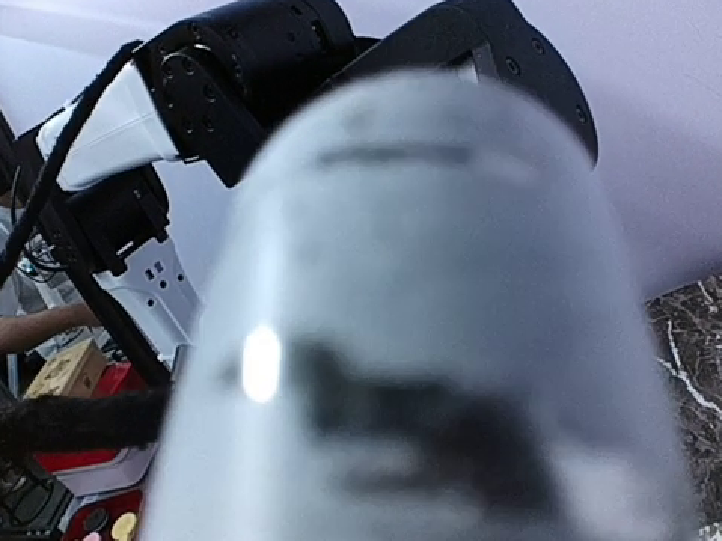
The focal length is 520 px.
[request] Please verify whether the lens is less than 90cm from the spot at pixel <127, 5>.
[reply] Yes
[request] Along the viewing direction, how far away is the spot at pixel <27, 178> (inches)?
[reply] 12.5in
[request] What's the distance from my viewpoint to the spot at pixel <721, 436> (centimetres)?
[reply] 37.3cm
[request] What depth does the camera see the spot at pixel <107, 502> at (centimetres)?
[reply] 67.0cm
